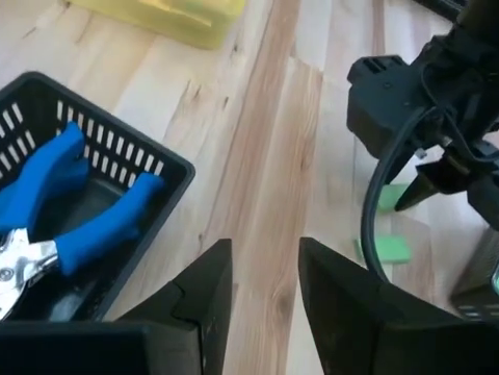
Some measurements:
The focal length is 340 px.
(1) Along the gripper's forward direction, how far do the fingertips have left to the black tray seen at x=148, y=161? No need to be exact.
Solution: About 11 centimetres, forward only.
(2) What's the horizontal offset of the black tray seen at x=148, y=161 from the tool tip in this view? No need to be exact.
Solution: Looks like 7 centimetres left.
